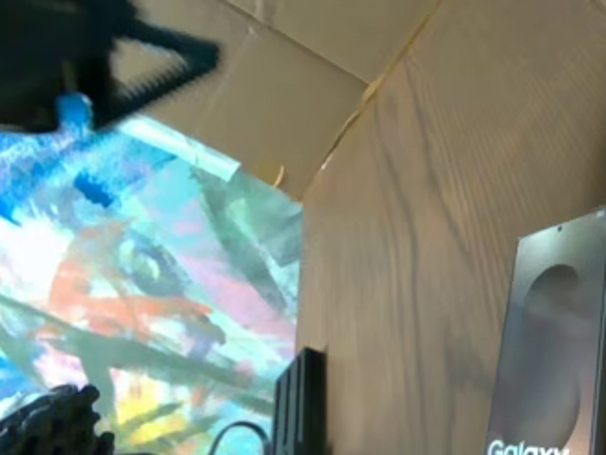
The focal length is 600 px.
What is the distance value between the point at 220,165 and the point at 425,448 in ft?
2.06

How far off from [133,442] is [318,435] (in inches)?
38.35

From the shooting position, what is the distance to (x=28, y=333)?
1.18 meters

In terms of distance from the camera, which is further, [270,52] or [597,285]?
[270,52]

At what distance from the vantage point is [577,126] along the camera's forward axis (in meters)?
0.37

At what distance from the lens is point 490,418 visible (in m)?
0.32

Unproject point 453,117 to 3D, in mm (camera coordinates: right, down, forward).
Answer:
(142, -103, 547)

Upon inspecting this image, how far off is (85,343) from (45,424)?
117.2 cm

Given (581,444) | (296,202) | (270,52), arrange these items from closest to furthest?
(581,444) < (270,52) < (296,202)

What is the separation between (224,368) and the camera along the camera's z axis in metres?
1.21

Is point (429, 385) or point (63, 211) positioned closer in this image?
point (429, 385)

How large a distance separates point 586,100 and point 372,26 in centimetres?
45.4

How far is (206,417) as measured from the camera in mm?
1296

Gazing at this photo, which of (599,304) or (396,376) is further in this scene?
(396,376)

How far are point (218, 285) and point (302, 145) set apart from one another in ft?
1.06

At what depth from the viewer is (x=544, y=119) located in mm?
410

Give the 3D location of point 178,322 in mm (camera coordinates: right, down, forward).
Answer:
(-224, 172, 1139)

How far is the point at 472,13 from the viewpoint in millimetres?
619

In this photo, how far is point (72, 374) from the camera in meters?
1.25

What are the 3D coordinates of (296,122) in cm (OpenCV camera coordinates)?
(-0.7, -15.2, 87.4)

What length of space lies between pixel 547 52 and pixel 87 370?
3.544 ft

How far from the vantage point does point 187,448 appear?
1364 mm

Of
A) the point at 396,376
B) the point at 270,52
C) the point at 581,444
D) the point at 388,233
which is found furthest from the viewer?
the point at 270,52
